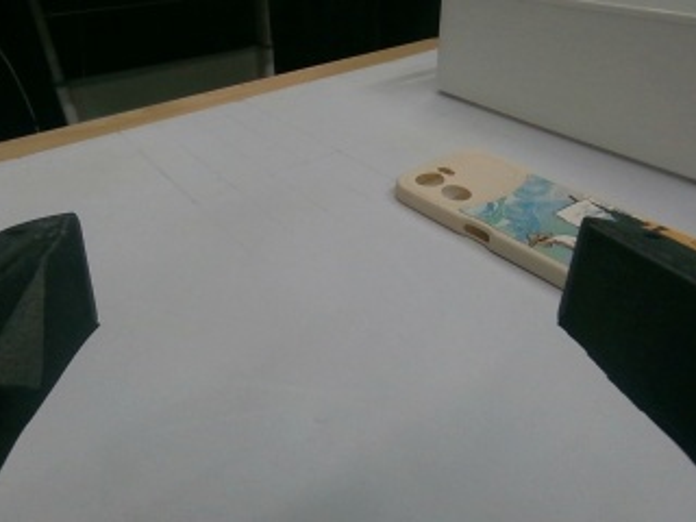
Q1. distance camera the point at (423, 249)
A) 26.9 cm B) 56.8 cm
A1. A

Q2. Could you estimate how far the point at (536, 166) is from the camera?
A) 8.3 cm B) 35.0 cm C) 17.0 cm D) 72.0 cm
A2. B

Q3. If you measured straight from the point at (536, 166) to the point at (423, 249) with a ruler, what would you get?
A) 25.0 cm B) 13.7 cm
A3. B

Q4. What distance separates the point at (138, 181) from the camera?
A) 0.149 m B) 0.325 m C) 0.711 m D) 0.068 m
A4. B

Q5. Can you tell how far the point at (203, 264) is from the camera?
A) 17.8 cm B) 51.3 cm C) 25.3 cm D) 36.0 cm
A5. C

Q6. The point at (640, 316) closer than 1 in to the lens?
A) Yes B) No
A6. B

